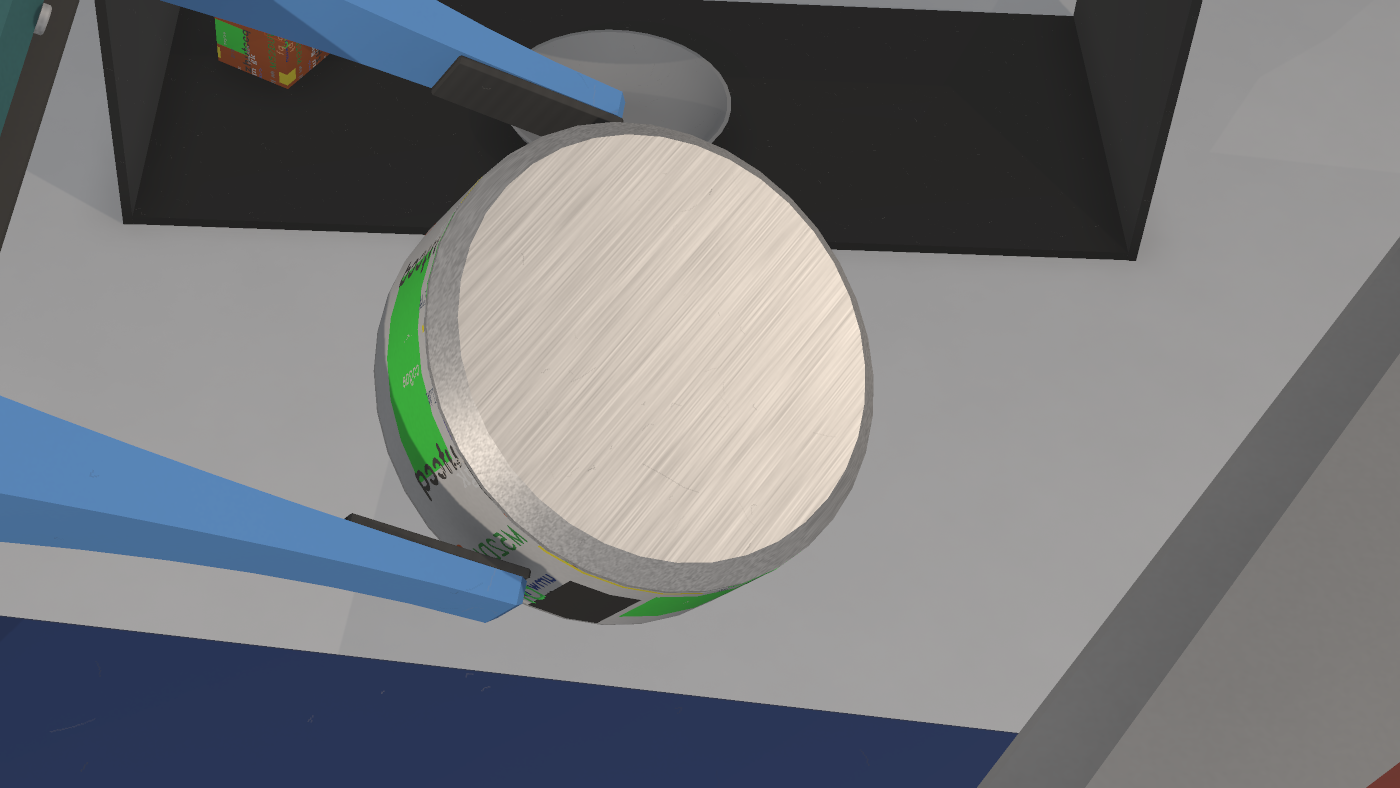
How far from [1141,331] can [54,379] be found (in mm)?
755

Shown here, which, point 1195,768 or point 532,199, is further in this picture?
point 532,199

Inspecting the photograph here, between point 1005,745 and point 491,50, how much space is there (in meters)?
0.258

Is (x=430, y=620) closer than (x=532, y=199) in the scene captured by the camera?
No

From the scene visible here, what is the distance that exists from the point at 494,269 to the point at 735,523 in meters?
0.059

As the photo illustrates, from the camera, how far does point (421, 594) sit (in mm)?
397

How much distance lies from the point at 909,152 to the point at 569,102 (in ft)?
4.667

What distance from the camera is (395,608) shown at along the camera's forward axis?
4.861 ft

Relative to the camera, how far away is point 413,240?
1.731 metres

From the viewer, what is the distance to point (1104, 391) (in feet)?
5.466

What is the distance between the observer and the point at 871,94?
1883 mm

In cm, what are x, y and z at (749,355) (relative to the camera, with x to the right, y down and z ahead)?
(0.9, -0.7, 41.7)

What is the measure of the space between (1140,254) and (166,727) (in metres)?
1.285

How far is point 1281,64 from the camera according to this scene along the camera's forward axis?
196.2 centimetres

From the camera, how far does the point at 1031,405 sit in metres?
1.651

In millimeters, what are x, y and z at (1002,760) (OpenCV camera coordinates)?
(27, 33, 217)

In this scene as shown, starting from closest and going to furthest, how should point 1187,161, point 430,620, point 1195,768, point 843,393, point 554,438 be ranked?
point 1195,768 < point 554,438 < point 843,393 < point 430,620 < point 1187,161

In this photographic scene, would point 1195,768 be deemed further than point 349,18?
No

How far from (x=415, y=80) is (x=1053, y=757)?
9.75 inches

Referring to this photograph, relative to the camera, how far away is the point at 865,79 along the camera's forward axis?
189.6cm

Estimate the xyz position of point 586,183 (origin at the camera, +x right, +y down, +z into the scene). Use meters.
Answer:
(-0.020, -0.036, 0.413)

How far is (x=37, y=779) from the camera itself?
0.574 metres

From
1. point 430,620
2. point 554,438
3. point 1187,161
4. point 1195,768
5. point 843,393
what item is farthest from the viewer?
point 1187,161
